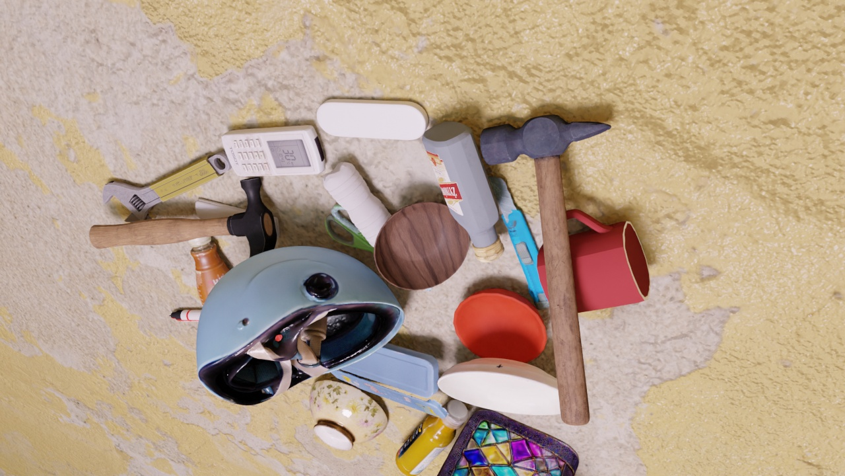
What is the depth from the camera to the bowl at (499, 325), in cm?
78.9
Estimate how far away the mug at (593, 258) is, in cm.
66.3
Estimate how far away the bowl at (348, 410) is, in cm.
100.6
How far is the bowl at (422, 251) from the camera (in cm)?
74.0
